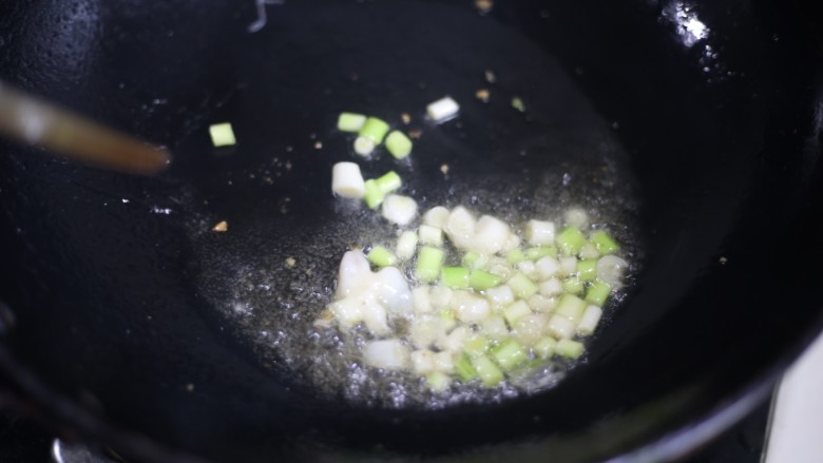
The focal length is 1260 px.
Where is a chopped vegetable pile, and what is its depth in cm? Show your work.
Position in the image: (475, 292)
Opposite edges: (327, 307), (620, 282)
Size in pixels = √((620 − 327)² + (307 − 282)²) = 294 px
Real size ≈ 10.0 cm
Distance from the camera = focal length × real size ÷ size in pixels = 1260 × 10.0 ÷ 294 = 42.9 cm
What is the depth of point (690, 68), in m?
0.480
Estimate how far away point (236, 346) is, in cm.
41.6
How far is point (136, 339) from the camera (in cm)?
41.0
